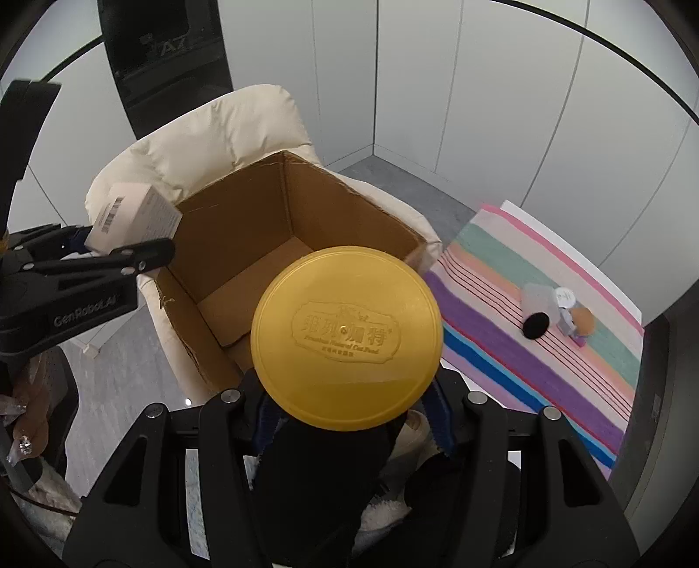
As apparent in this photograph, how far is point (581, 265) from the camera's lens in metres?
0.493

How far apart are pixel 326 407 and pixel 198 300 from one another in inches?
19.98

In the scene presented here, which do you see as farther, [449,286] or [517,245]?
[517,245]

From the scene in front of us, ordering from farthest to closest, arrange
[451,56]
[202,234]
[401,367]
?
[451,56], [202,234], [401,367]

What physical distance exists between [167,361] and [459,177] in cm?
152.6

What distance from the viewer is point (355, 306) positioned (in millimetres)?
82

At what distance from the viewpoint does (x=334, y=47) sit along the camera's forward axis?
84.3 centimetres

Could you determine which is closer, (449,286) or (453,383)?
(453,383)

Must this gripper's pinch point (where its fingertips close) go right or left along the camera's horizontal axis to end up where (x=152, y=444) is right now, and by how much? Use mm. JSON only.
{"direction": "left", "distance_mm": 56}

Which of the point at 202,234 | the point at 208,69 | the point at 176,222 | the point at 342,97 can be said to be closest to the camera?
the point at 176,222

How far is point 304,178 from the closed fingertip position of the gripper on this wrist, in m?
0.361

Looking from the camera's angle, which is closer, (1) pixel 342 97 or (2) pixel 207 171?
(2) pixel 207 171

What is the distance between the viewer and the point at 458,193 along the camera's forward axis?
1.247 metres

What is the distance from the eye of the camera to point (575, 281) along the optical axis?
0.469m

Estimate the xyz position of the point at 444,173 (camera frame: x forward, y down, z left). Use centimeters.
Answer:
(124.1, -52.1, -47.5)

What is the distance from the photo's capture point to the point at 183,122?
1.341ft

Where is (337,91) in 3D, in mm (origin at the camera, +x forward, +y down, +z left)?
(1034, -858, 61)

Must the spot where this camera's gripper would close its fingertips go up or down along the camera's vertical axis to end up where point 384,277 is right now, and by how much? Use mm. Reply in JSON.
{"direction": "up", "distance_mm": 36}

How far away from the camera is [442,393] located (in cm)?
8.1

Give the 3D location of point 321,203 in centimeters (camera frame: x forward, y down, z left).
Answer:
(42.8, -11.9, 4.8)

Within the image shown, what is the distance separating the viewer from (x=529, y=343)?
39.8 cm

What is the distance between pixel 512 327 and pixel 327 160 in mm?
1198

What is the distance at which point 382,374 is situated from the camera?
0.074m

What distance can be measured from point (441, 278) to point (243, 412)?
44.2 centimetres

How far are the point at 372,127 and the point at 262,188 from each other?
119.0cm

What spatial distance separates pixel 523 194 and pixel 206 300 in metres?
1.217

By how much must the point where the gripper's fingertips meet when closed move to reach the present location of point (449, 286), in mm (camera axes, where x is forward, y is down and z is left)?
(336, -18, -179)
